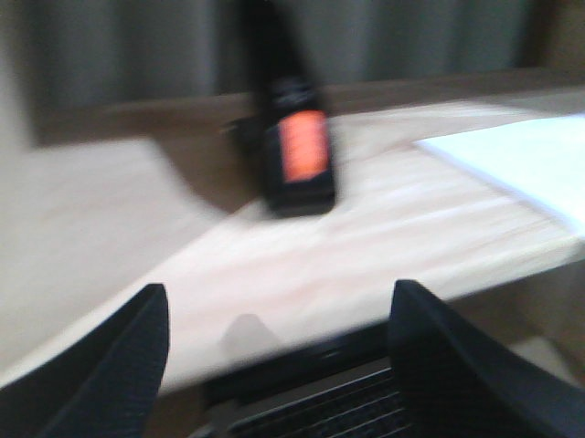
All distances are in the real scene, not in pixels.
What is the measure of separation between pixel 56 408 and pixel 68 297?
136 mm

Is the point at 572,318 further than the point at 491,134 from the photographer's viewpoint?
Yes

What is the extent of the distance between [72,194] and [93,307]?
0.10m

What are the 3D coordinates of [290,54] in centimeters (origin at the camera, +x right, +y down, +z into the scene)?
(0.6, -8.2, 26.0)

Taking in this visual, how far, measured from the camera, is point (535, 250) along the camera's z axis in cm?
21.8

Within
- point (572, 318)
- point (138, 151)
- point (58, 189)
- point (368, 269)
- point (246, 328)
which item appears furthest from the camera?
point (572, 318)

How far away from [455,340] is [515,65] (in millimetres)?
655

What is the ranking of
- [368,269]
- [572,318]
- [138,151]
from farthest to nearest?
[572,318]
[138,151]
[368,269]

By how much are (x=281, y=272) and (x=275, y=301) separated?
0.060ft

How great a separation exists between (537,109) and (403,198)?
8.58 inches

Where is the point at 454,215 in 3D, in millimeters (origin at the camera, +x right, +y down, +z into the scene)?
(93, 9, 240)

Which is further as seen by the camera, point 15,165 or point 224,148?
point 224,148

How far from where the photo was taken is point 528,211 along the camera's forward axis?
0.800 feet

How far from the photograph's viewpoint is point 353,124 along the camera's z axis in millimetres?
361

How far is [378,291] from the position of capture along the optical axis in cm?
19.1

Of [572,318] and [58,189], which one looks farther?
[572,318]

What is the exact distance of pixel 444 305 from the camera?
3.94 inches

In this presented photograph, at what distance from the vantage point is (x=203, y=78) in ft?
1.68

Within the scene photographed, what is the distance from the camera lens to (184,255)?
0.21 metres

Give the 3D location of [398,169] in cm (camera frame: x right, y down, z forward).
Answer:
(7.6, -1.8, 28.9)

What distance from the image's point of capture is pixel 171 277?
0.20 m

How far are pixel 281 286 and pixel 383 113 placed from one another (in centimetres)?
23.7

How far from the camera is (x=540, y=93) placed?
43.4 centimetres
